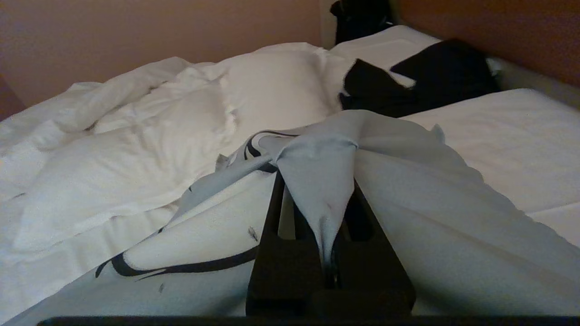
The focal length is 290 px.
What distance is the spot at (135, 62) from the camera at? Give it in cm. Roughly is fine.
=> 204 cm
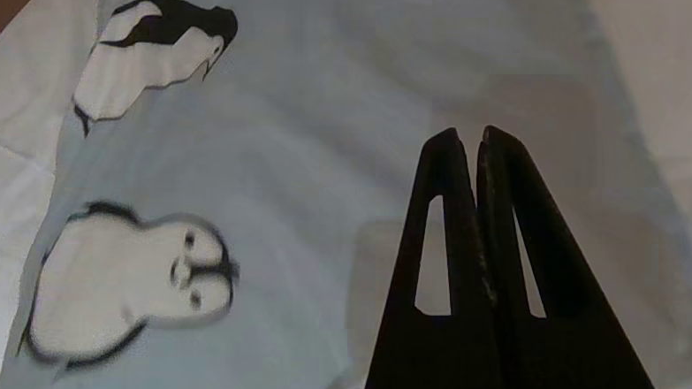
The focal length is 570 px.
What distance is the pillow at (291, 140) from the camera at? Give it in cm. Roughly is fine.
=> 24 cm
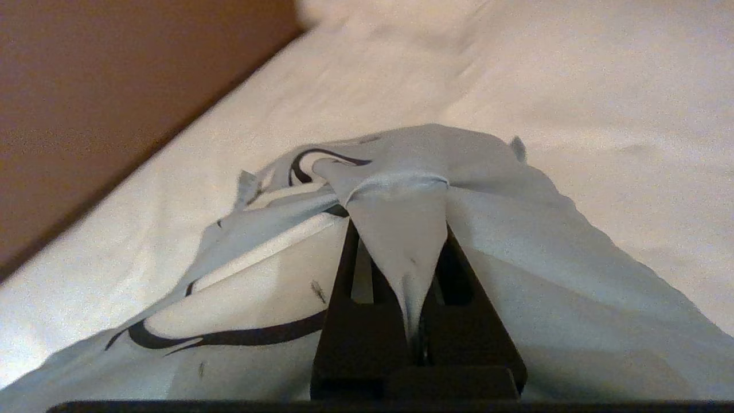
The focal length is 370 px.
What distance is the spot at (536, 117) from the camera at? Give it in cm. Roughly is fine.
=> 63 cm
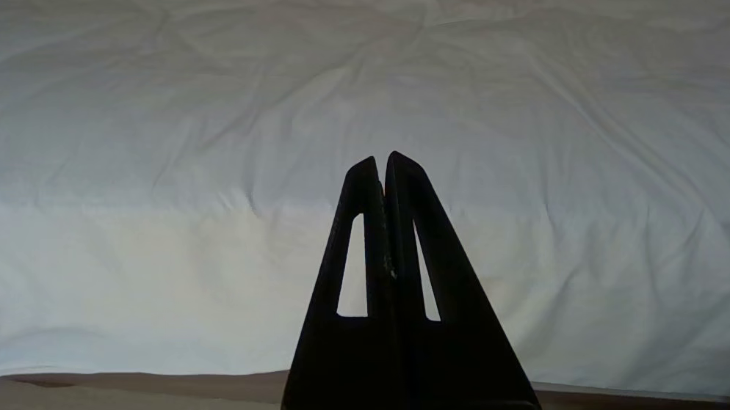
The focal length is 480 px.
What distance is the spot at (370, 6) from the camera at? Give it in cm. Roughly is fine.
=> 57 cm
